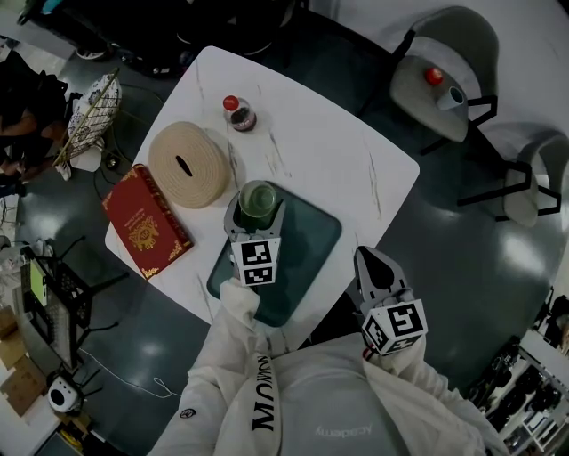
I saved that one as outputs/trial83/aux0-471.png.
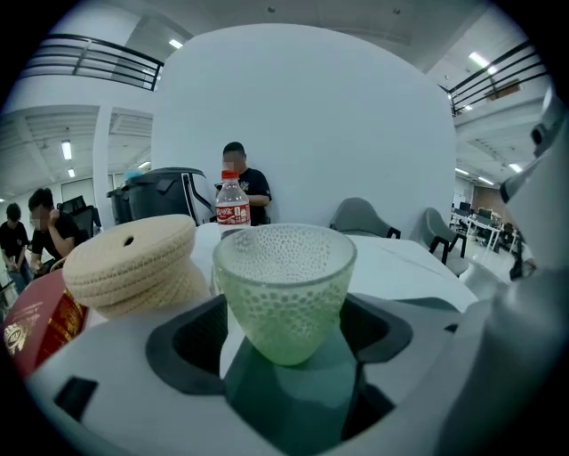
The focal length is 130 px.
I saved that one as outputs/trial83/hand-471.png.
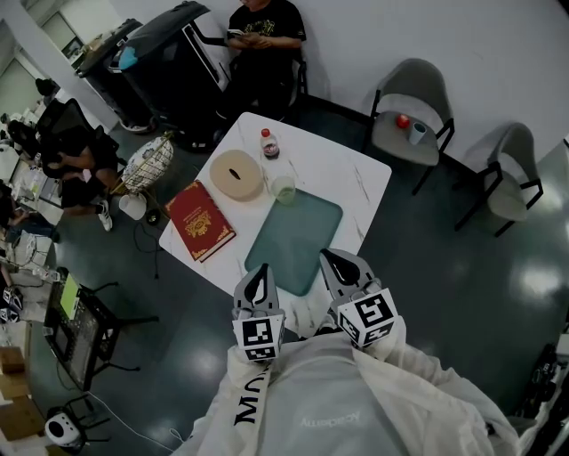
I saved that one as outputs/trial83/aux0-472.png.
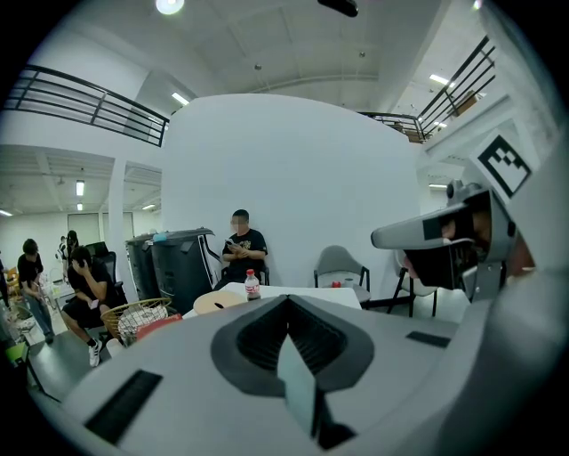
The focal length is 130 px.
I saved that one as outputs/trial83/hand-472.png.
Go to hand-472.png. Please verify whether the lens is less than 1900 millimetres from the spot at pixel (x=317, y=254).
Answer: yep
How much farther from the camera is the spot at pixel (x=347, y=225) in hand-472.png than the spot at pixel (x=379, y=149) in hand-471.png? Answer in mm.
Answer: 480
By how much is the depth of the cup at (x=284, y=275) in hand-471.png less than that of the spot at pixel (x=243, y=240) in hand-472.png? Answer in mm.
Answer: 1289
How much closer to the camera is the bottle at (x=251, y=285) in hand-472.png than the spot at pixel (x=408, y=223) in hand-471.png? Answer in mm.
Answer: 451
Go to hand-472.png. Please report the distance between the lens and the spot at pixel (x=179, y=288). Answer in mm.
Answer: 1014
